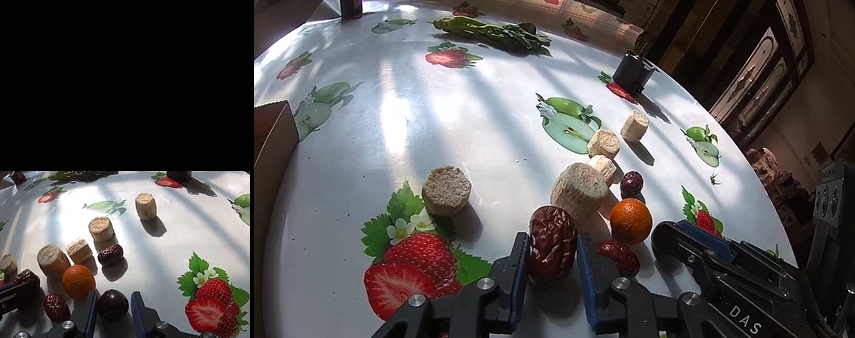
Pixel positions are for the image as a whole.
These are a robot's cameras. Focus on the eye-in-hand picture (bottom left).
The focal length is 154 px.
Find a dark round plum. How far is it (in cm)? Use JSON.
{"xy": [113, 304], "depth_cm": 11.2}
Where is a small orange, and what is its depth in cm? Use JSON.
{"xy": [79, 282], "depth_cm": 12.6}
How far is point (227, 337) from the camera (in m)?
0.087
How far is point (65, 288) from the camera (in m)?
0.129
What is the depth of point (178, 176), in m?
0.261
